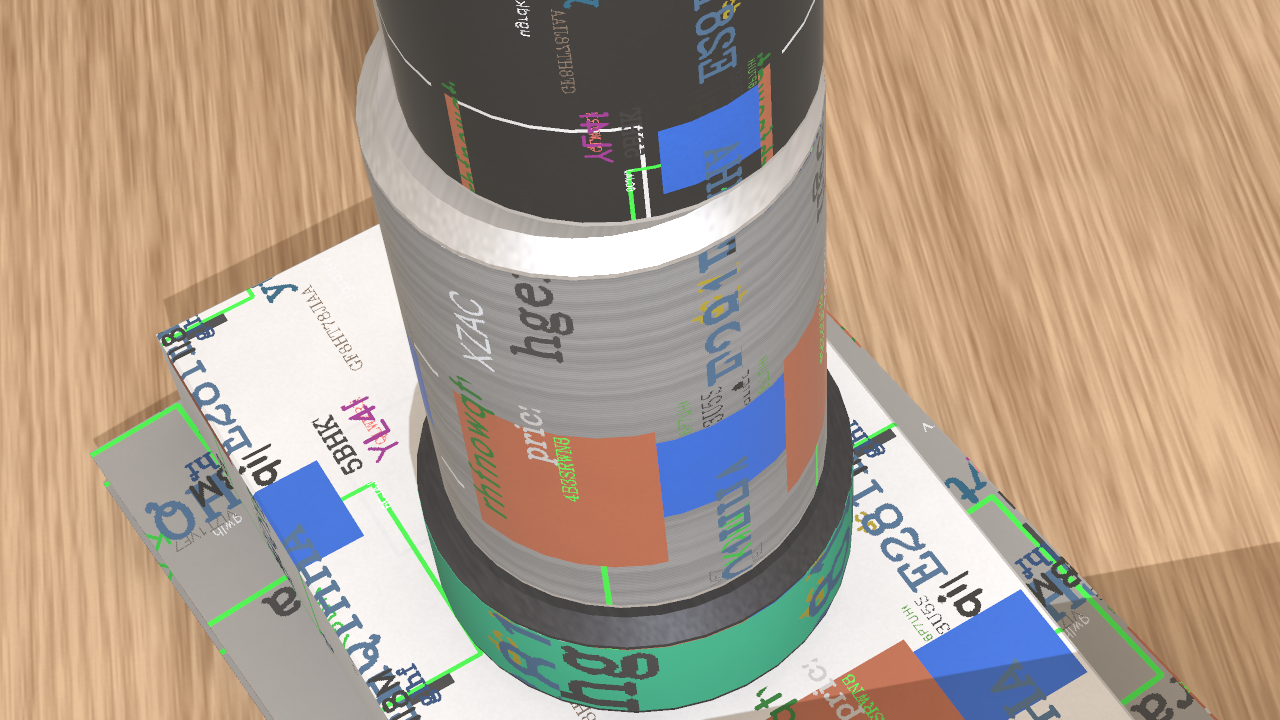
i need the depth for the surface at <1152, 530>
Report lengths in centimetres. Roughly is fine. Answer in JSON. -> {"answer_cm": 55}
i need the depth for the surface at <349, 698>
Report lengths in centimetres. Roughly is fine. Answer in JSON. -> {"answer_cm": 52}
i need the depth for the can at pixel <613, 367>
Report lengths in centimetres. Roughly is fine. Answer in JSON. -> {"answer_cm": 39}
